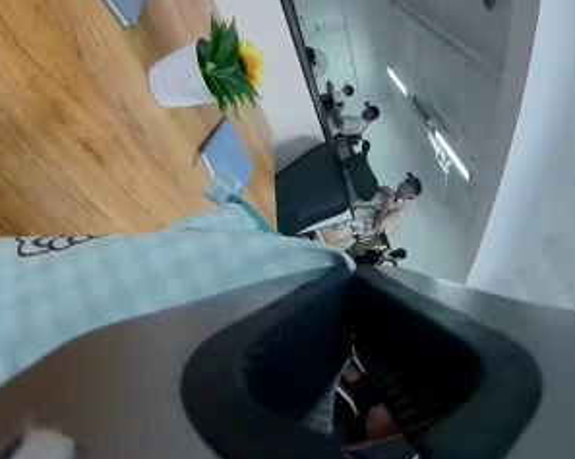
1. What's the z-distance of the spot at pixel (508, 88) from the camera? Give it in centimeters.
~130.6 cm
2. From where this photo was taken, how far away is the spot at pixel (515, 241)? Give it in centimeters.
~294.0 cm
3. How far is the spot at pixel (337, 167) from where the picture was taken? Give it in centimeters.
~132.1 cm
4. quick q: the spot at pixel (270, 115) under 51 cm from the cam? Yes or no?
No
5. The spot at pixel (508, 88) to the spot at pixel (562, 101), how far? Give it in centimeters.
~46.1 cm
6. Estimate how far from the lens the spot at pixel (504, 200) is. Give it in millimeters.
~2119 mm
